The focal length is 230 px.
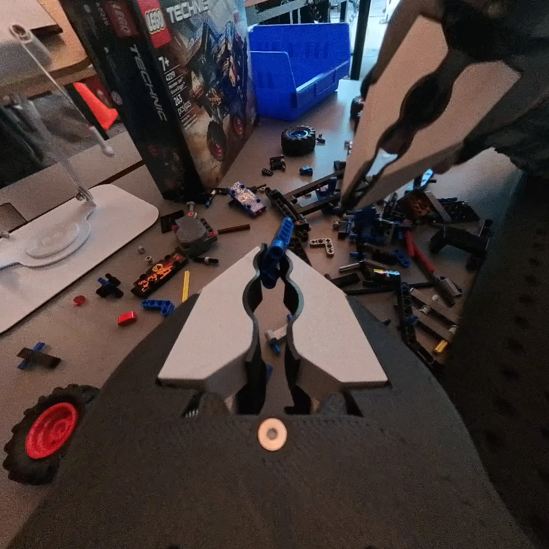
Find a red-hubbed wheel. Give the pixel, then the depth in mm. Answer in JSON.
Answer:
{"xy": [50, 431], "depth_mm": 158}

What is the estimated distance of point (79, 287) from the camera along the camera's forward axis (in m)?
0.252

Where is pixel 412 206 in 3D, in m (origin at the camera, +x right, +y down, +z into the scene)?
(0.154, -0.076, 0.256)

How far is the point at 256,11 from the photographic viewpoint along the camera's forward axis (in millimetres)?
1738

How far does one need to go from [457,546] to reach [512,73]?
0.632 feet

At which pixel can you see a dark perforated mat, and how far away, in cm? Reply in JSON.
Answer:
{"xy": [505, 326], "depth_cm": 16.1}

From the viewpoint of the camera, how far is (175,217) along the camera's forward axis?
303 mm

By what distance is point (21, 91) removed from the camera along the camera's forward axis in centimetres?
19.8

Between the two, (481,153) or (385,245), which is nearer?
(385,245)

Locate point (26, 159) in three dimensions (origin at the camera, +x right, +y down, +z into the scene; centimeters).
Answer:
(-106.5, -49.2, 99.0)

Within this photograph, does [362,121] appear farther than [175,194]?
No

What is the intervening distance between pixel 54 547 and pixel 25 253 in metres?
0.372

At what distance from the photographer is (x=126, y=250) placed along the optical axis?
0.281 m

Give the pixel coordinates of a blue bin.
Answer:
[297, 74]

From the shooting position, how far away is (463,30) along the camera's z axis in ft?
0.418

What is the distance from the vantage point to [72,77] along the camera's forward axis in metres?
0.222

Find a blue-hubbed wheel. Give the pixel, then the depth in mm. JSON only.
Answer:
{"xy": [298, 139], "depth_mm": 351}

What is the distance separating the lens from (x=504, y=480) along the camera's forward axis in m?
0.117

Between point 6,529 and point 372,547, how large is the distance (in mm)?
237

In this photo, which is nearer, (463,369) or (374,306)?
(463,369)

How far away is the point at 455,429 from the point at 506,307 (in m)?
0.174
